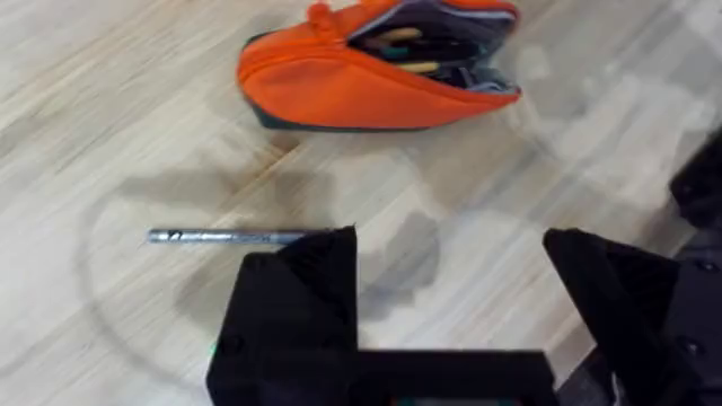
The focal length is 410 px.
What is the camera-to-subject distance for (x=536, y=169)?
0.427 meters

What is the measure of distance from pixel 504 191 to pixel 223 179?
0.887 feet

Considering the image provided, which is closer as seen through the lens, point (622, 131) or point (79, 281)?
point (79, 281)

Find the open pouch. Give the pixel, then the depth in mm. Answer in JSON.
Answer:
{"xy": [361, 78], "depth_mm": 280}

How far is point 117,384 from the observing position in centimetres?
31.6

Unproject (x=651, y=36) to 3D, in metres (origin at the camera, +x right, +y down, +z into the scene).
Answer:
(0.340, -0.197, 0.475)

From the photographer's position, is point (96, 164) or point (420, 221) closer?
point (96, 164)

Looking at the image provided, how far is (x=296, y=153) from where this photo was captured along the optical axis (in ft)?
1.173

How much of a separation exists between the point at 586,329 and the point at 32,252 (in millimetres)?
513

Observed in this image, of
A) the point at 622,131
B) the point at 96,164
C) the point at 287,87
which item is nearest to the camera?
the point at 287,87

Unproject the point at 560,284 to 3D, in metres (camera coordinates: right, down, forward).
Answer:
(0.213, 0.081, 0.432)

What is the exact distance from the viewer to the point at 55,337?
12.04 inches

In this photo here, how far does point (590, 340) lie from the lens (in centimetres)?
44.3

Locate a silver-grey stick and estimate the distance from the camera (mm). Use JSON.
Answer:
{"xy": [226, 236], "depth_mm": 335}

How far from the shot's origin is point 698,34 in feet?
1.632

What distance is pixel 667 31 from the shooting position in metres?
0.483

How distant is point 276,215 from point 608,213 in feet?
1.179

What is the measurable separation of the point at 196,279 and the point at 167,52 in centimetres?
18.4

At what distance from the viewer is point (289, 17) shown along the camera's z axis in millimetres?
359
